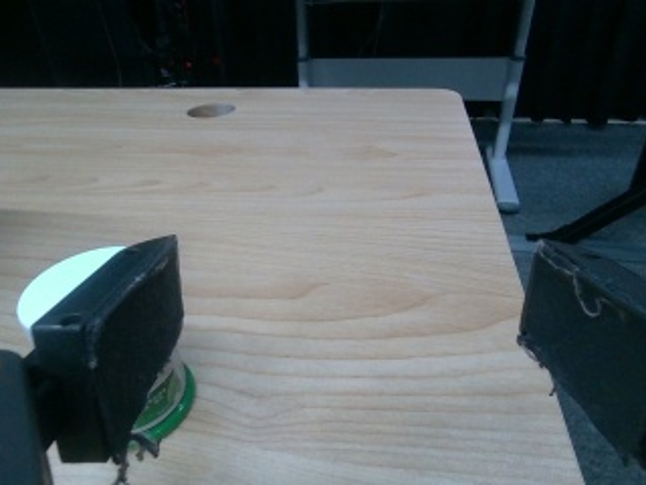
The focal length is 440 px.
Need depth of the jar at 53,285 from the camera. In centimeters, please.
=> 12.7 cm.
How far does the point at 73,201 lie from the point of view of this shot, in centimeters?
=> 28.8 cm.
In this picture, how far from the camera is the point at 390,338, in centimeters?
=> 18.0 cm.
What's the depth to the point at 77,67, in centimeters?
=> 157.0 cm.
